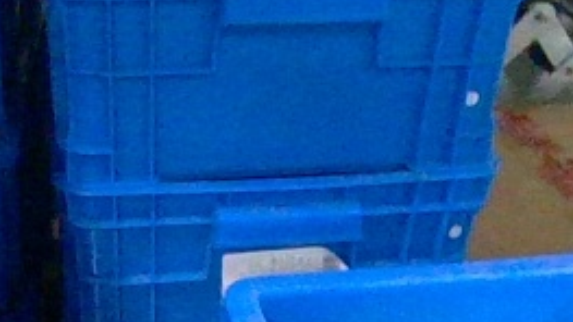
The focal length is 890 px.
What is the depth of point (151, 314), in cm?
65.2
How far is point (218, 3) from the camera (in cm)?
54.4
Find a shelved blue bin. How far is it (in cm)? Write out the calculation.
Position in the image: (229, 62)
Edge pixels: (51, 24), (508, 33)
Span in pixels = sqrt((508 - 51)^2 + (33 - 24)^2) = 457 px
Physical span ≈ 30.1 cm
Depth = focal length * physical span / span in pixels = 890 * 30.1 / 457 = 58.6 cm
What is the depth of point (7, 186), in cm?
64.7
